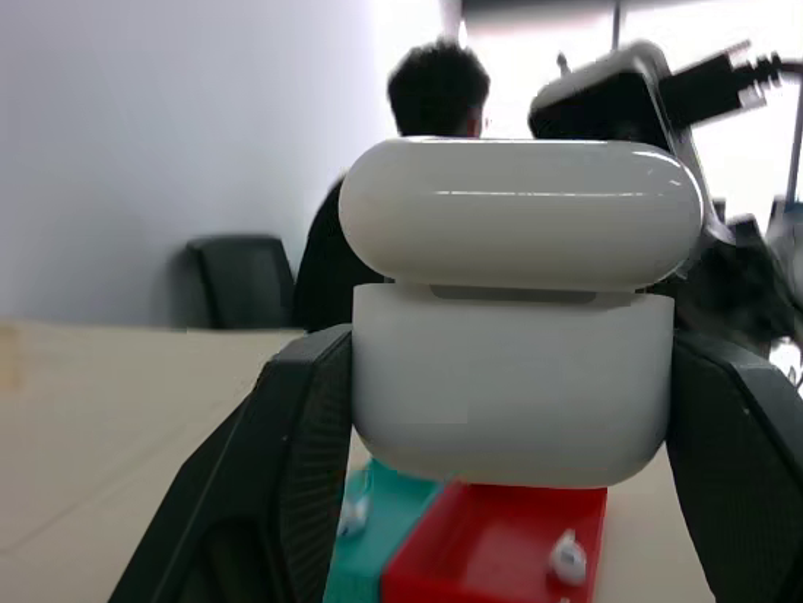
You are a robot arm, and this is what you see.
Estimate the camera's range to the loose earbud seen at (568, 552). Maybe 27.1 cm.
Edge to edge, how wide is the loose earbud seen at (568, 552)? Somewhere near 1.7 cm.
